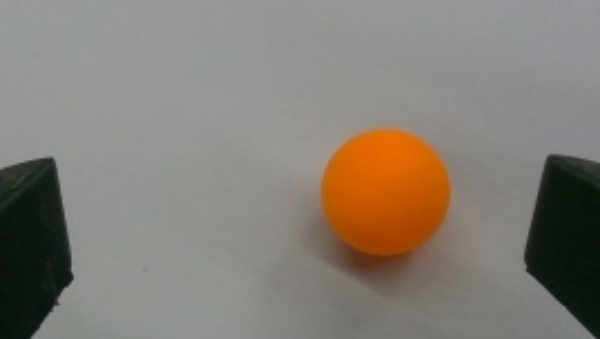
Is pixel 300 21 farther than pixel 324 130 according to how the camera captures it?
Yes

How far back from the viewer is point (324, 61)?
21.2cm

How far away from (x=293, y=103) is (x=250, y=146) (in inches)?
1.01

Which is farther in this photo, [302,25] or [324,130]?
[302,25]

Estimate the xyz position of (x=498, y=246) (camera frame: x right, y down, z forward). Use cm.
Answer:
(6.5, 2.6, 16.5)

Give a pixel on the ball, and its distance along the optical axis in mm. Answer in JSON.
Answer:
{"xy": [386, 192], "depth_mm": 146}

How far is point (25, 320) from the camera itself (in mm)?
73

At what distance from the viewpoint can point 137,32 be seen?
0.774 ft

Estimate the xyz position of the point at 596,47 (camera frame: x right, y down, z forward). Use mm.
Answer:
(115, -47, 199)

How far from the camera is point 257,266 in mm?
171

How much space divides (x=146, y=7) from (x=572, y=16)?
19.4 centimetres

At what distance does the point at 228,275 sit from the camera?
171mm

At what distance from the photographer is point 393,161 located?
0.148 meters

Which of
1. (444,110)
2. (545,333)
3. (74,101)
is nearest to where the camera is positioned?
(545,333)

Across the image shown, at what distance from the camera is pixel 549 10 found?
0.692 feet

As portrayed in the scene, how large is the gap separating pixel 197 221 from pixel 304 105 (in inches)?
2.55

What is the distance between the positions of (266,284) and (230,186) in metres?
0.042

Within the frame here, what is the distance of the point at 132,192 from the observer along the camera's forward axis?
19.2 centimetres
